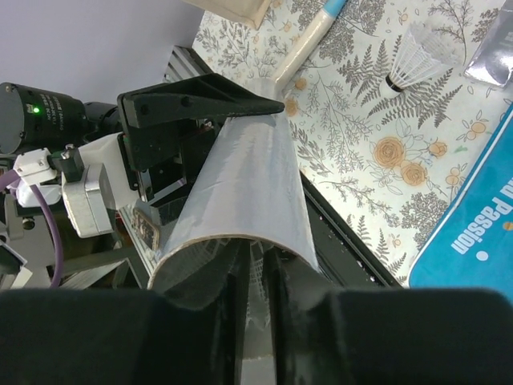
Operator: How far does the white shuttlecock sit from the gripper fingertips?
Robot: roughly 0.286 m
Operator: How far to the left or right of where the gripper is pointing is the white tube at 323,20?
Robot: 0.089 m to the right
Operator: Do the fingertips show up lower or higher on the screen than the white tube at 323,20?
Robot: lower
